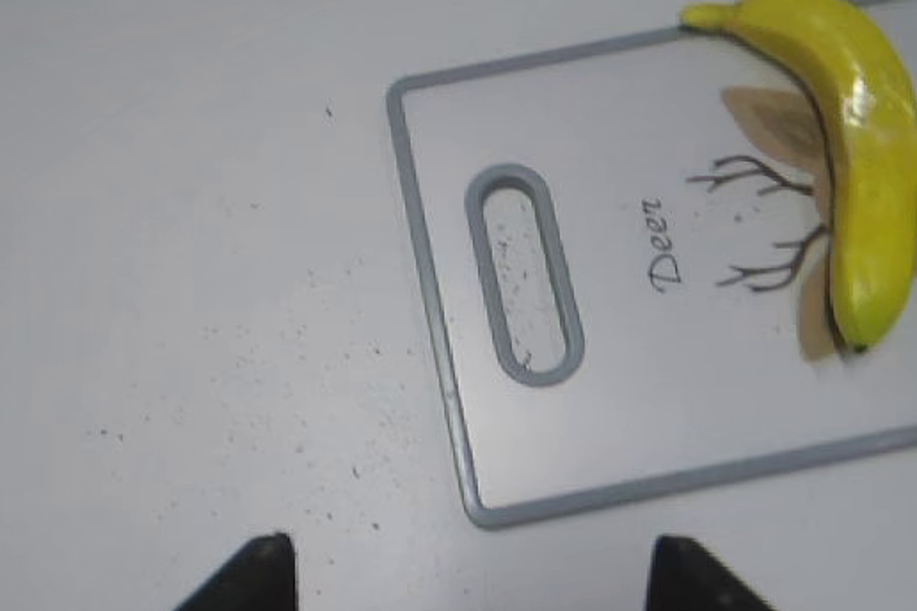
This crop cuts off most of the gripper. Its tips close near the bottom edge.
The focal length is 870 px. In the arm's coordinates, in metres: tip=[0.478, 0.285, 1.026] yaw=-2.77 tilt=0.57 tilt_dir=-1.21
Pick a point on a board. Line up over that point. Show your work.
Board: at (628, 432)
Going straight down, the gripper lands at: (457, 573)
Offset right in the image ~ 0.073 m
Offset up in the image ~ 0.061 m
Image right, in the arm's axes = (cos(yaw), sin(yaw)) = (cos(-2.77), sin(-2.77)) = (-0.932, -0.363)
Image up, in the arm's axes = (-sin(yaw), cos(yaw)) = (0.363, -0.932)
Move = offset right * image right + offset up * image up = 0.073 * (-0.932, -0.363) + 0.061 * (0.363, -0.932) = (-0.046, -0.083) m
New position = tip + move = (0.478, 0.285) + (-0.046, -0.083) = (0.432, 0.202) m
Distance to move = sqrt((-0.046)**2 + (-0.083)**2) = 0.095 m
Already lined up (within 0.02 m)? 0.095 >= 0.02, so no
